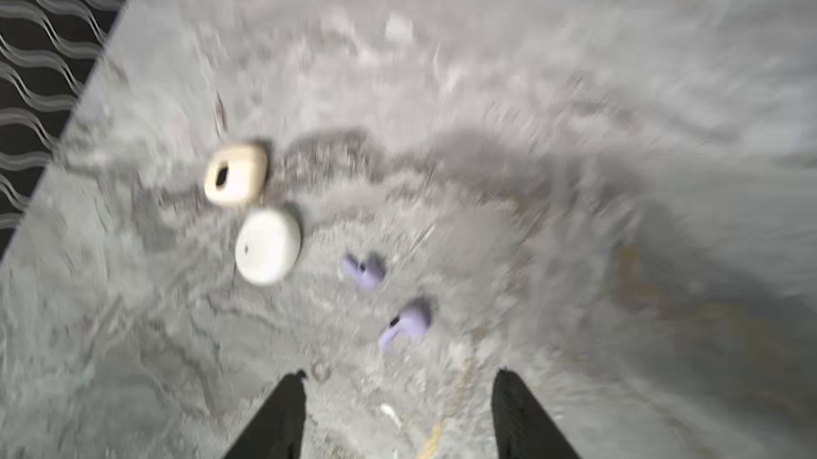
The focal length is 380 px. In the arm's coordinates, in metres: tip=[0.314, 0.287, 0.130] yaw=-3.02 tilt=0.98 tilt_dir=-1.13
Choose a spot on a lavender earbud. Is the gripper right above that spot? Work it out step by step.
Lavender earbud: pixel (367, 271)
Going straight down, the gripper lands at: (495, 381)
Gap right in the image ≈ -0.067 m
Gap up in the image ≈ 0.056 m
Image right, in the arm's axes = (cos(yaw), sin(yaw)) = (cos(-3.02), sin(-3.02)) = (-0.993, -0.121)
Image up, in the arm's axes = (-sin(yaw), cos(yaw)) = (0.121, -0.993)
Move = gap right × image right + gap up × image up = -0.067 × (-0.993, -0.121) + 0.056 × (0.121, -0.993) = (0.073, -0.048) m
Target = tip + move = (0.314, 0.287) + (0.073, -0.048) = (0.387, 0.239) m
Distance to move = √(0.073² + (-0.048)²) = 0.087 m
Lined up (within 0.02 m)? 0.087 ≥ 0.02, so no
